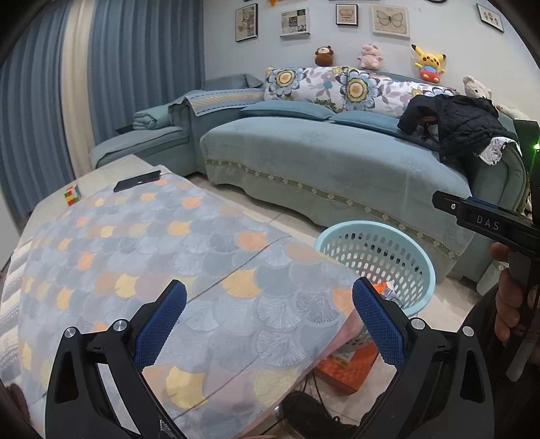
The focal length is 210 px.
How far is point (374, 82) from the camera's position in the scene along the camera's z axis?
0.939 m

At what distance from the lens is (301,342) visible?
0.620 feet

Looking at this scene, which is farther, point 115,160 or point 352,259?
point 115,160

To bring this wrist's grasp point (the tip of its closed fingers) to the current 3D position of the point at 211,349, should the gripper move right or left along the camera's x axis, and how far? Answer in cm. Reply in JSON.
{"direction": "left", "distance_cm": 6.0}

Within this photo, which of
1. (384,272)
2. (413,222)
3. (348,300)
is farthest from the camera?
(413,222)

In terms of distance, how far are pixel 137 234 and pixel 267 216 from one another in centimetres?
78.5

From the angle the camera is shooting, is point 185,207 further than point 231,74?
No

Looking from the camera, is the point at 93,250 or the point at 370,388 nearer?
the point at 93,250

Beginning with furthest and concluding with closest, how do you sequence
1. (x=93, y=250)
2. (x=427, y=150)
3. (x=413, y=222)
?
(x=427, y=150)
(x=413, y=222)
(x=93, y=250)

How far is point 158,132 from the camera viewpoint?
1.218 meters

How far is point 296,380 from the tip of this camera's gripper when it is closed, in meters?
0.122

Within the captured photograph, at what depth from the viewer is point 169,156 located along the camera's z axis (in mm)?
1281

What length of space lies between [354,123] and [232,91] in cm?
93.7

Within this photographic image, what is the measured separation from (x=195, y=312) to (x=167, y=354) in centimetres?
6.5

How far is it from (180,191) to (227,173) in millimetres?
804

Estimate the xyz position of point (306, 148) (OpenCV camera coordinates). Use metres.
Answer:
(0.152, -0.311, 0.818)

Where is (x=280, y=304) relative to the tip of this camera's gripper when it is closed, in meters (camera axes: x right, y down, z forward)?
(0.012, 0.059, 0.098)

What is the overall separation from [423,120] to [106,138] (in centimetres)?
263.3

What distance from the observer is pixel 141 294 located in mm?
231

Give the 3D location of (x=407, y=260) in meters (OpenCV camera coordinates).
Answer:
(0.327, 0.089, 0.409)

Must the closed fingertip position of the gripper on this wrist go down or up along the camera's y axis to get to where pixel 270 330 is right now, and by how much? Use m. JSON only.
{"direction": "down", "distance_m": 0.080}

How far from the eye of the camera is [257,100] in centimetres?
144.3

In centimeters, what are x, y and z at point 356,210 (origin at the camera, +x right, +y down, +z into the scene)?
(35.9, -5.2, 81.2)

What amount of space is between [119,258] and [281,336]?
293 mm

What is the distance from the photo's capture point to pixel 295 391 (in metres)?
0.380

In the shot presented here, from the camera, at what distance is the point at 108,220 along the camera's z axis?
38.6 cm

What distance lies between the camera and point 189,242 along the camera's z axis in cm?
32.2
